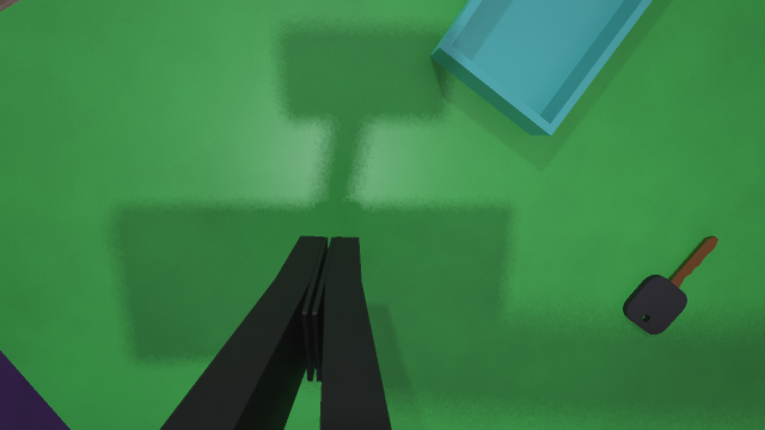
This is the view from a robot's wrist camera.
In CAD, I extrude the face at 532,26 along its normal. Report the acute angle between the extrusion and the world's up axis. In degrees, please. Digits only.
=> 0
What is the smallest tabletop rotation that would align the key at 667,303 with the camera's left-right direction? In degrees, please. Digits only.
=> 54
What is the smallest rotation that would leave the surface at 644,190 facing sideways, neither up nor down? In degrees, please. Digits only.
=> 90
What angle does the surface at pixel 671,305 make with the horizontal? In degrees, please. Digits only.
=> 0
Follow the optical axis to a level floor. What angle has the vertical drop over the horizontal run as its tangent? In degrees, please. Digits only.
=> 76
